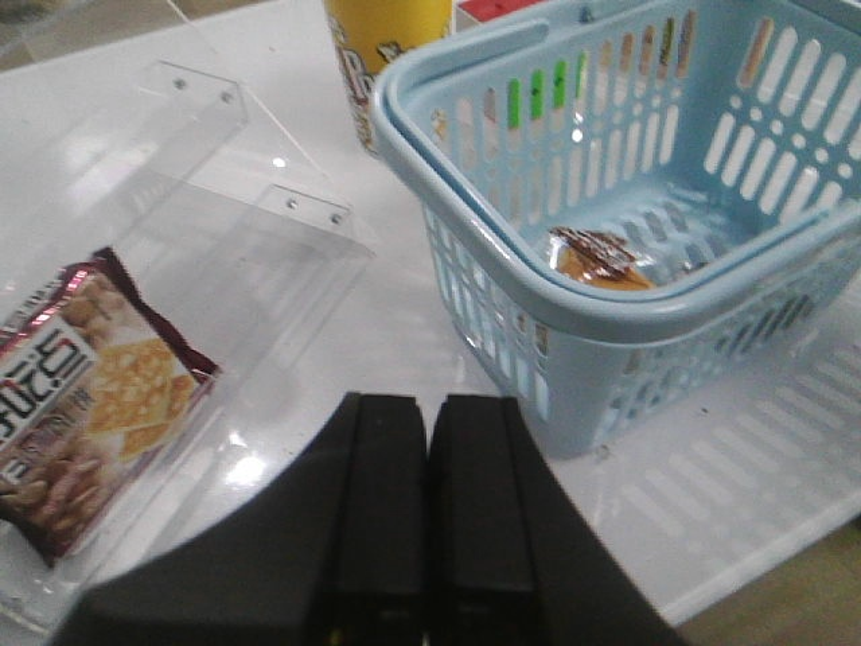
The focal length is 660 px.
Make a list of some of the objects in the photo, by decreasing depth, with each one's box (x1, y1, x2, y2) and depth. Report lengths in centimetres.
blue plastic basket: [373, 0, 861, 454], 54.0 cm
yellow paper cup: [324, 0, 452, 152], 52.6 cm
brown snack package: [550, 227, 655, 291], 44.8 cm
brown snack package: [0, 249, 218, 564], 37.8 cm

